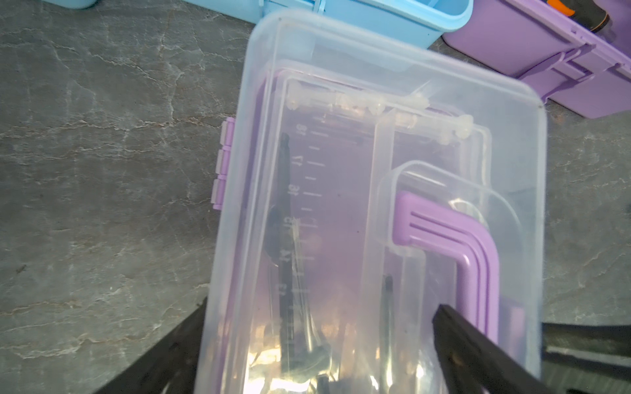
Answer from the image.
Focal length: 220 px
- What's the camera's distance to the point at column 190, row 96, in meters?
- About 0.187 m
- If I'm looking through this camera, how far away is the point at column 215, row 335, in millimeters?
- About 122 mm
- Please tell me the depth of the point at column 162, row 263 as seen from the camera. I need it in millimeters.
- About 174 mm
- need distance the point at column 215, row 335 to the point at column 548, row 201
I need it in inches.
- About 15.1 in
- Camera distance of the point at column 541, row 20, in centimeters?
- About 18.8 cm
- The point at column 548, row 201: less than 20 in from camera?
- Yes
